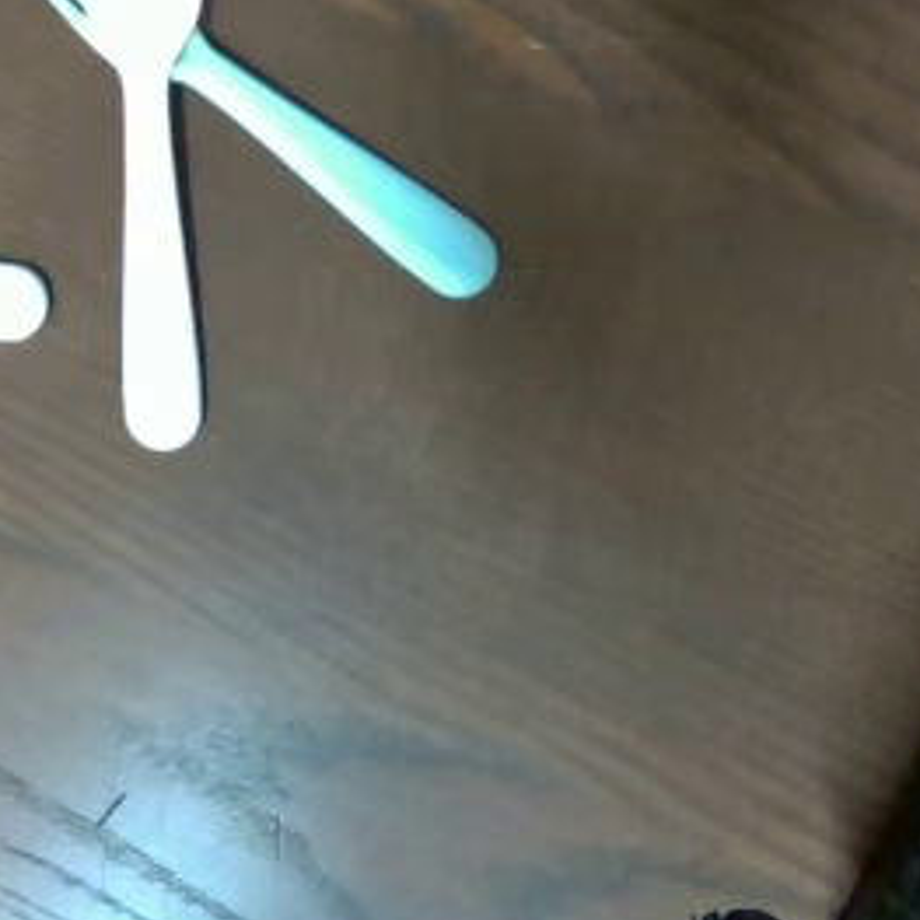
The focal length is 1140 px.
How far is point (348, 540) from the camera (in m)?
0.33
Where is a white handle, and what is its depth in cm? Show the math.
Location: (414, 222)
Edges: (188, 49), (489, 283)
Span in the image = √((489 - 188)² + (283 - 49)²) = 381 px
Actual span ≈ 11.0 cm
Depth = focal length × actual span / span in the image = 1140 × 11.0 / 381 = 32.9 cm
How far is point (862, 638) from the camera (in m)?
0.32
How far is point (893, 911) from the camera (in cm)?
29.6
